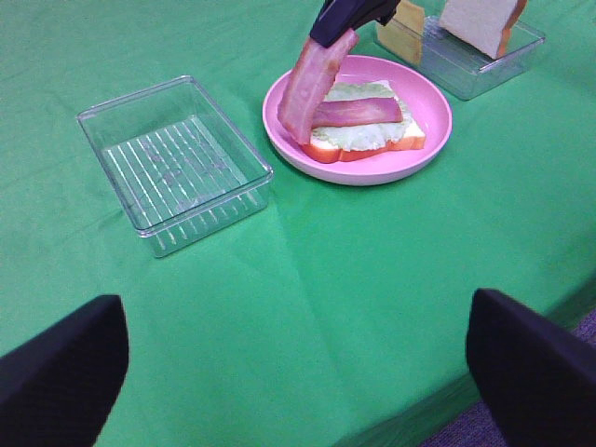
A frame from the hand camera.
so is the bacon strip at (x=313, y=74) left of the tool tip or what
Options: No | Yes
No

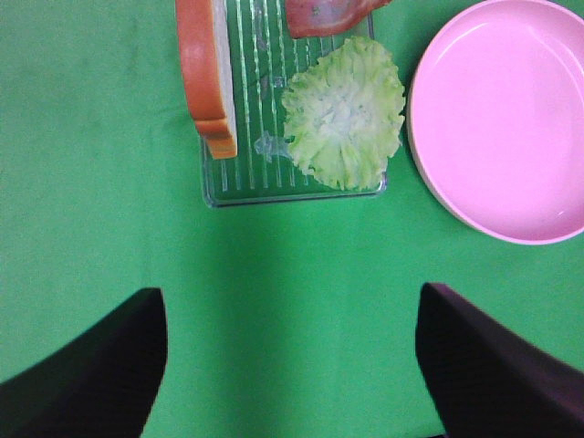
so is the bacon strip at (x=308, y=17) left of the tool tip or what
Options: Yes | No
No

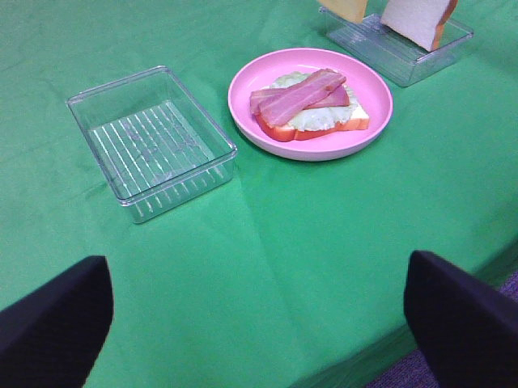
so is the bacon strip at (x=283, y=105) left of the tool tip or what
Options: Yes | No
No

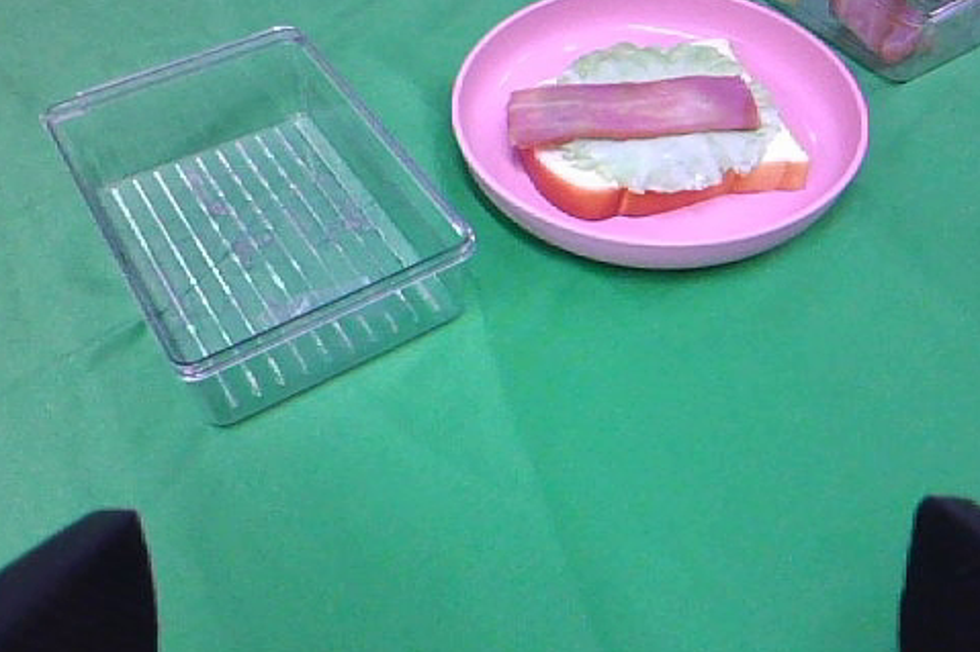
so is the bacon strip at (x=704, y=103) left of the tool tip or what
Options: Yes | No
No

